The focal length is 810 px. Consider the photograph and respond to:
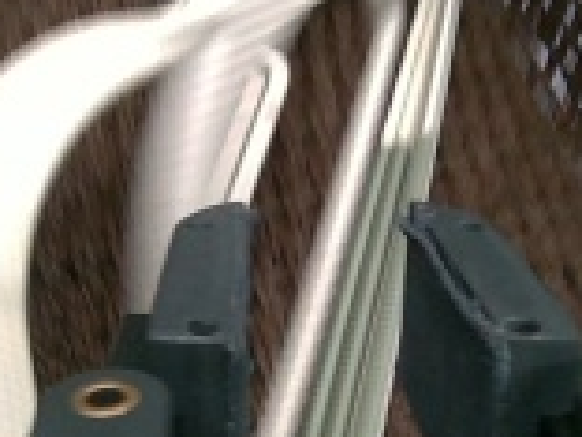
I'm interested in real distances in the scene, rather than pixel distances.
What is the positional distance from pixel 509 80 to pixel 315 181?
0.288 ft

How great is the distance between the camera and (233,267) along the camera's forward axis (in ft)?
0.299

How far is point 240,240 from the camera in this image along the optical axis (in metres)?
0.097

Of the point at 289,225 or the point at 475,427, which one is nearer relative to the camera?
the point at 475,427

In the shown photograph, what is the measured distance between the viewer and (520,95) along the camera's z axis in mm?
307

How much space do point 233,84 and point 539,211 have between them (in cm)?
11.6

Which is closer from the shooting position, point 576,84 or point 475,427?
point 475,427

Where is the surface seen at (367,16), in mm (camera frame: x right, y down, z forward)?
(30, -79, 322)

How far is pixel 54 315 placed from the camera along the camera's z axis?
247 millimetres

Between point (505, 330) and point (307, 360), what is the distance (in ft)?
0.575

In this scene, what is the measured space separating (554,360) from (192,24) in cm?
17.7

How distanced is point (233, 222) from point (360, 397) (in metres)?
0.152

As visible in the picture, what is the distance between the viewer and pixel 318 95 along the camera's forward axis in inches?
11.84

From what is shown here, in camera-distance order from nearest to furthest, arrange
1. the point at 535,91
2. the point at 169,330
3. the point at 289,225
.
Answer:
the point at 169,330, the point at 289,225, the point at 535,91

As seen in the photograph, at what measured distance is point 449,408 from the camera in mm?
89

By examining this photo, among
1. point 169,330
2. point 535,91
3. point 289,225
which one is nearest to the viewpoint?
point 169,330

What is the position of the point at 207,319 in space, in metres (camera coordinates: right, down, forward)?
(-0.008, 0.010, 0.079)

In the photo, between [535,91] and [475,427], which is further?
[535,91]

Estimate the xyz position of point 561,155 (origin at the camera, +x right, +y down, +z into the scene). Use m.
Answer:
(0.096, -0.023, 0.295)

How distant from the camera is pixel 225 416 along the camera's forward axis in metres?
0.076

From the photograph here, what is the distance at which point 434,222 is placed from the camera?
10.5cm

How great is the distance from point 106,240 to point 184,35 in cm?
7.4

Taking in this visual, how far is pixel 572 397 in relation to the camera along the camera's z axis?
0.075 metres
